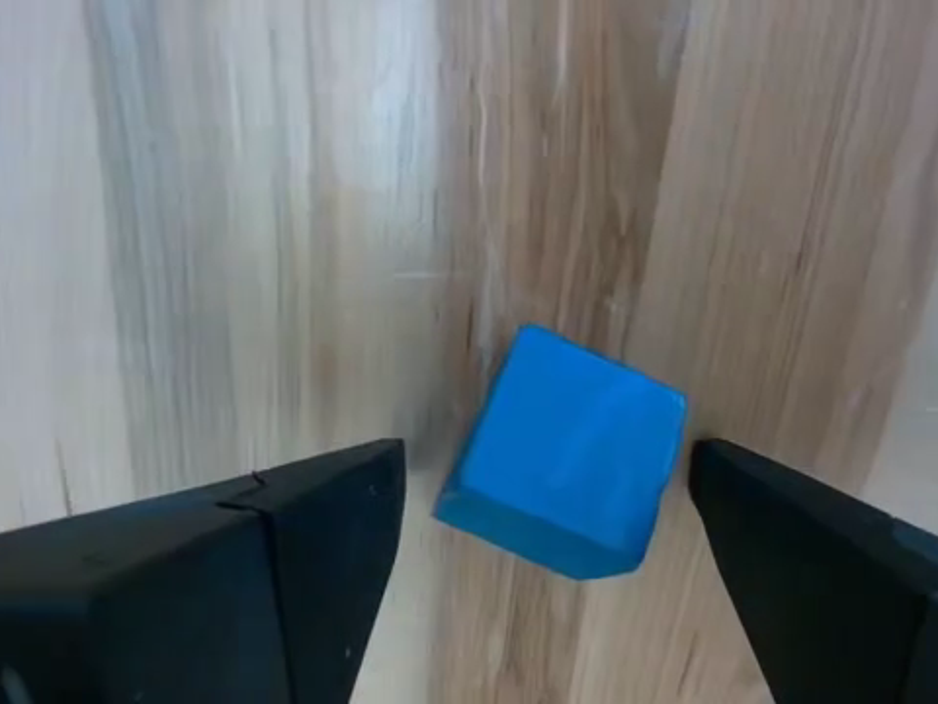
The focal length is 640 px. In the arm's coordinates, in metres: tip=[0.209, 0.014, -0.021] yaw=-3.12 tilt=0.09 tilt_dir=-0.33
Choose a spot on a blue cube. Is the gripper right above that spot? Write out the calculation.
Blue cube: at (565, 454)
Where the gripper would land: (553, 469)
Offset right in the picture ≈ 0.001 m
Offset up in the picture ≈ 0.013 m
Picture right, in the arm's axes = (cos(yaw), sin(yaw)) = (cos(-3.12), sin(-3.12)) = (-1.000, -0.022)
Picture up, in the arm's axes = (-sin(yaw), cos(yaw)) = (0.022, -1.000)
Move = offset right × picture right + offset up × picture up = 0.001 × (-1.000, -0.022) + 0.013 × (0.022, -1.000) = (-0.001, -0.013) m
New position = tip + move = (0.209, 0.014) + (-0.001, -0.013) = (0.208, 0.001) m
Distance to move = √((-0.001)² + (-0.013)²) = 0.013 m
Lined up (within 0.02 m)? 0.013 < 0.02, so yes
